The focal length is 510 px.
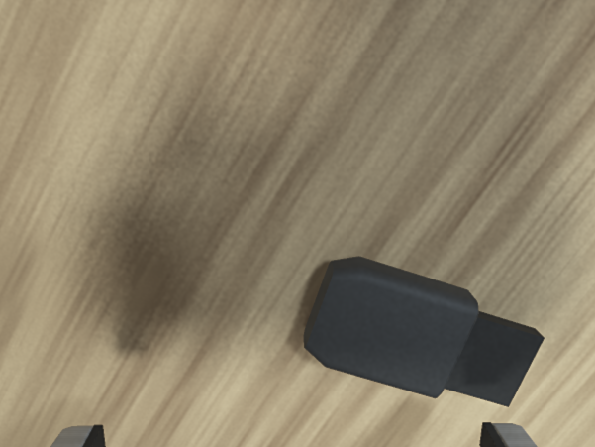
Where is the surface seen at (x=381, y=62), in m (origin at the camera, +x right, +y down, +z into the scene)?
(0.018, -0.034, 0.109)

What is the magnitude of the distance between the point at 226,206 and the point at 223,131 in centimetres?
1.7

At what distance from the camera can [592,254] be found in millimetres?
122

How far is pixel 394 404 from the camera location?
0.435ft

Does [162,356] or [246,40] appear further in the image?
[162,356]

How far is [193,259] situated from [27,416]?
2.49 inches

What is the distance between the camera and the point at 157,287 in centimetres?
12.3

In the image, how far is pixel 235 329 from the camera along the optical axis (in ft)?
0.41

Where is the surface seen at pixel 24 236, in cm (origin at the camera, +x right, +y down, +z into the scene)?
(-6.4, 0.3, 11.9)

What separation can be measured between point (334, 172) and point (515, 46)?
46 mm

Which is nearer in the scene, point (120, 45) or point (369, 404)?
point (120, 45)

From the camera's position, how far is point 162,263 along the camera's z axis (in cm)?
12.1

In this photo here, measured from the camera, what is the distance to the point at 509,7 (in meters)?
0.11

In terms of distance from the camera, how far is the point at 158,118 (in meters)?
0.11

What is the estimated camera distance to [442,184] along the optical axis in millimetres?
117

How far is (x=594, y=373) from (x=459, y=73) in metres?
0.08
